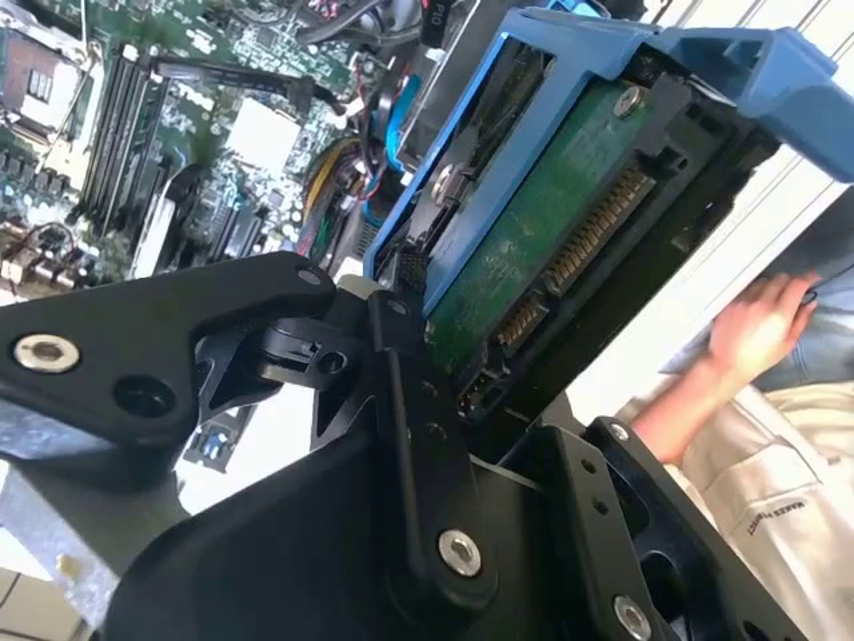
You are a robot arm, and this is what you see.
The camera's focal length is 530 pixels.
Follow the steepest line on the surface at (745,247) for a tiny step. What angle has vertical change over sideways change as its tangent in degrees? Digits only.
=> 0
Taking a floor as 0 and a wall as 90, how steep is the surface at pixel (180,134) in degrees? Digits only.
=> 3
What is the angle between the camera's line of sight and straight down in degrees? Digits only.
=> 32
